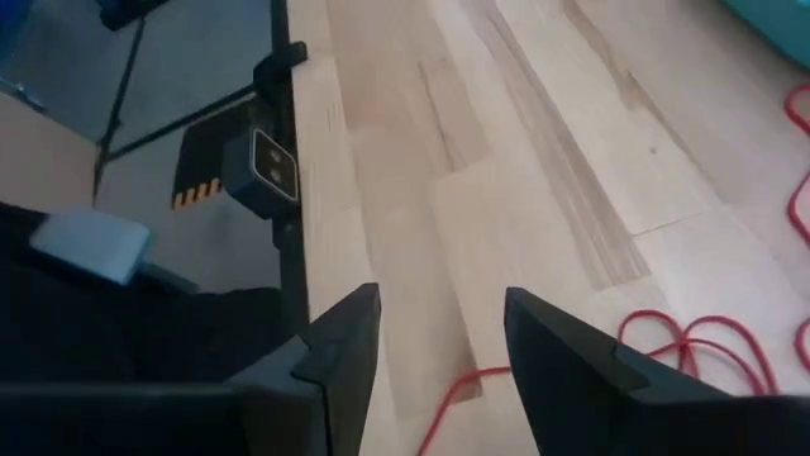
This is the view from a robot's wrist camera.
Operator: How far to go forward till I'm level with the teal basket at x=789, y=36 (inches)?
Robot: 5.1 inches
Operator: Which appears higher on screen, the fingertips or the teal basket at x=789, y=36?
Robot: the teal basket at x=789, y=36
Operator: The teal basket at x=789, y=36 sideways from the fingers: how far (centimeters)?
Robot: right 18.1 centimeters
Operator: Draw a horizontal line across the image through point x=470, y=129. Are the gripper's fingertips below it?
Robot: yes
